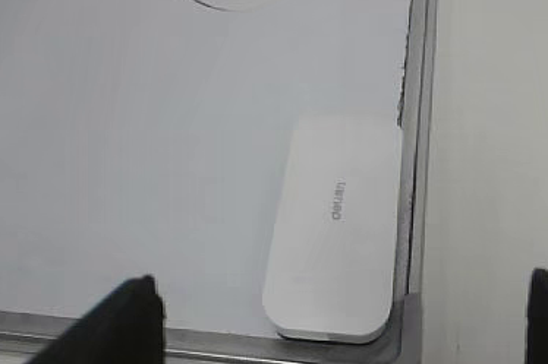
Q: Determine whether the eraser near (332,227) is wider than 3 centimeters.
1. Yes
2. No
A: 1.
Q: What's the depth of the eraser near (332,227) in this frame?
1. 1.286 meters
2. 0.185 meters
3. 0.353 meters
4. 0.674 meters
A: 3.
